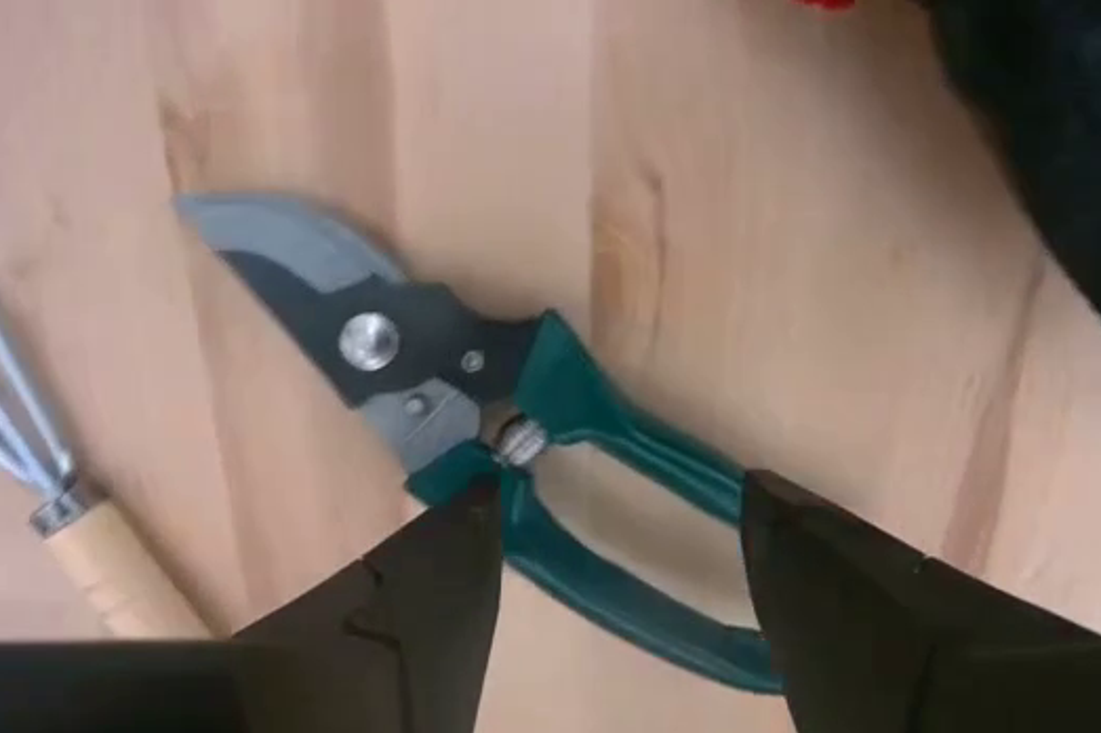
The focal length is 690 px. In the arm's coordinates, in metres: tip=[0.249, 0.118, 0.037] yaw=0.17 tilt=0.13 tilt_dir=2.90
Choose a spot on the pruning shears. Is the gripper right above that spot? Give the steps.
Pruning shears: at (508, 451)
Going straight down, the gripper lands at: (633, 422)
Gap right in the image ≈ -0.026 m
Gap up in the image ≈ -0.007 m
Image right, in the arm's axes = (cos(yaw), sin(yaw)) = (cos(0.17), sin(0.17)) = (0.986, 0.169)
Image up, in the arm's axes = (-sin(yaw), cos(yaw)) = (-0.169, 0.986)
Move = gap right × image right + gap up × image up = -0.026 × (0.986, 0.169) + (-0.007) × (-0.169, 0.986) = (-0.024, -0.011) m
Target = tip + move = (0.249, 0.118) + (-0.024, -0.011) = (0.225, 0.107) m
Distance to move = √((-0.024)² + (-0.011)²) = 0.026 m
Lined up (within 0.02 m)? 0.026 ≥ 0.02, so no
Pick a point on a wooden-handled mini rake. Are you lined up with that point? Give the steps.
Wooden-handled mini rake: at (22, 451)
Going straight down, the gripper lands at: (633, 422)
Gap right in the image ≈ -0.151 m
Gap up in the image ≈ -0.017 m
Image right, in the arm's axes = (cos(yaw), sin(yaw)) = (cos(0.17), sin(0.17)) = (0.986, 0.169)
Image up, in the arm's axes = (-sin(yaw), cos(yaw)) = (-0.169, 0.986)
Move = gap right × image right + gap up × image up = -0.151 × (0.986, 0.169) + (-0.017) × (-0.169, 0.986) = (-0.146, -0.042) m
Target = tip + move = (0.249, 0.118) + (-0.146, -0.042) = (0.103, 0.076) m
Distance to move = √((-0.146)² + (-0.042)²) = 0.152 m
Lined up (within 0.02 m)? 0.152 ≥ 0.02, so no
